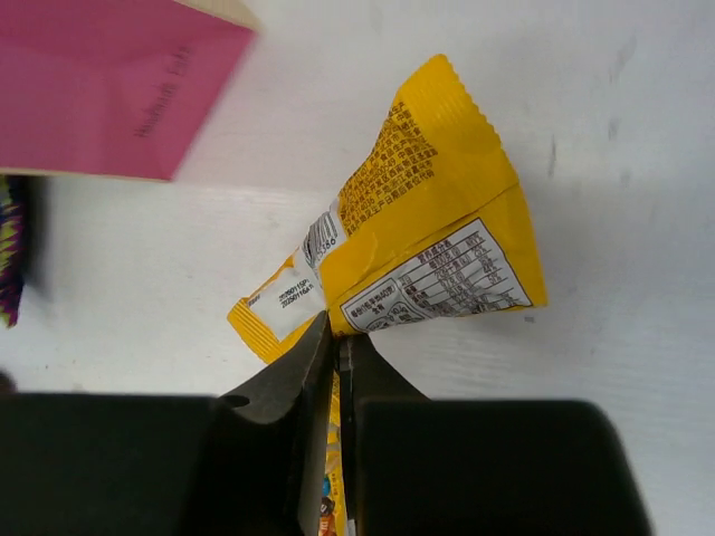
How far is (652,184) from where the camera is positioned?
0.168 m

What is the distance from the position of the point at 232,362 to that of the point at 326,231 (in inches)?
6.90

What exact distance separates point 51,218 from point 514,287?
0.363 metres

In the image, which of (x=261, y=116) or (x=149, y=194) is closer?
(x=261, y=116)

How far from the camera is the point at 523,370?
0.649 ft

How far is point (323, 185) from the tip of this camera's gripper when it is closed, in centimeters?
10.3

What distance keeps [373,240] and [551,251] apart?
10.9cm

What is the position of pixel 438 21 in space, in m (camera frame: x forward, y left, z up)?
(0.195, -0.036, 0.114)

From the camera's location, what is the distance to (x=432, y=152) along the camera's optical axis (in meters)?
0.103

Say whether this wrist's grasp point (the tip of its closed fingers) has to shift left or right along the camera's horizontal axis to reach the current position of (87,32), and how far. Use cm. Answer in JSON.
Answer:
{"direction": "left", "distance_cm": 9.3}

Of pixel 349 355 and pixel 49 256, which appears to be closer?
pixel 349 355

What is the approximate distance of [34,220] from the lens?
34.6cm

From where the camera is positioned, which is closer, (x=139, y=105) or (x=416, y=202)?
(x=416, y=202)

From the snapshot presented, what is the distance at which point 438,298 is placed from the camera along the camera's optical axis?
0.108 metres

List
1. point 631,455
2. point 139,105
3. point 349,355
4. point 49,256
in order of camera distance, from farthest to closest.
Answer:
1. point 49,256
2. point 139,105
3. point 631,455
4. point 349,355

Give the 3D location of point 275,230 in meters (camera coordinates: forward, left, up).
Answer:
(0.247, 0.046, 0.025)

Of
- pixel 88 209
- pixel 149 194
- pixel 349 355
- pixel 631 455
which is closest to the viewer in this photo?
pixel 349 355

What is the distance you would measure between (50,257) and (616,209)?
38.6 centimetres

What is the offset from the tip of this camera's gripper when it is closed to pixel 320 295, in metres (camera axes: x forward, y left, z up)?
(0.001, 0.007, 0.009)

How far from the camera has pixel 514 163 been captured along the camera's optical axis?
0.189 m

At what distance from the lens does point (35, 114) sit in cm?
17.3

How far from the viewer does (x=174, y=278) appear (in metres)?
0.286

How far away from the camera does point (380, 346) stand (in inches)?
8.96

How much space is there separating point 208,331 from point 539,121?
221 millimetres

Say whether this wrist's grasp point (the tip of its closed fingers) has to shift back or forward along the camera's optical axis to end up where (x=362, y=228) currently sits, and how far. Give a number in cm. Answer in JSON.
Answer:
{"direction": "back", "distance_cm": 3.5}

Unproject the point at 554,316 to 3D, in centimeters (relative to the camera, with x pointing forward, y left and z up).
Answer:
(18.9, -8.6, -1.8)

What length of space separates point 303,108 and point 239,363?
154 mm
